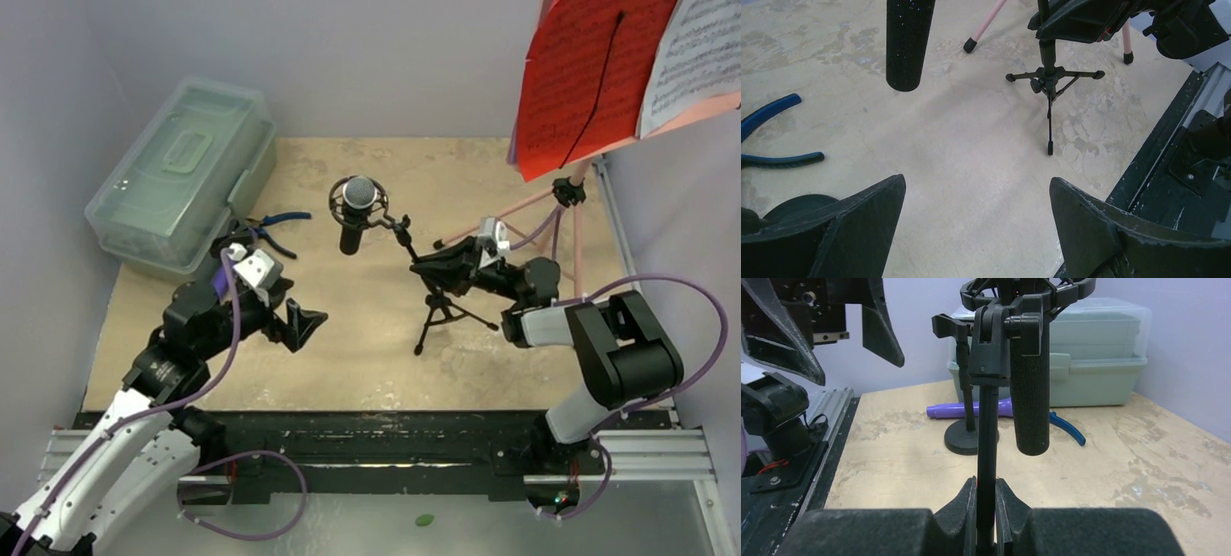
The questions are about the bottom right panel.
Where along the depth axis is the purple microphone at [950, 411], counting from the camera?
(a) 0.56 m
(b) 0.82 m
Answer: a
Are the camera and the spot at pixel [921, 305] separated by more than 1 m?
(a) No
(b) Yes
Answer: a
How far does the spot at pixel [1207, 323] lie from the point of view of this shot?
(a) 0.13 m
(b) 0.47 m
(c) 0.25 m
Answer: b
distance from camera to the spot at pixel [903, 323]?
(a) 0.37 m
(b) 1.28 m
(c) 0.69 m
Answer: c
What's the camera's distance to the spot at pixel [858, 496]?
(a) 0.09 m
(b) 0.18 m
(c) 0.39 m
(d) 0.04 m
Answer: c
How far back from the lens is the spot at pixel [1061, 450]?
(a) 0.46 m
(b) 0.28 m
Answer: a
How much farther from the camera is the spot at pixel [881, 435] than the spot at pixel [843, 323]?
(a) 0.23 m
(b) 0.45 m
Answer: a
Between the purple microphone at [950, 411] and the spot at pixel [903, 323], how far is it?
(a) 0.61 m
(b) 0.31 m
(c) 0.16 m
Answer: b
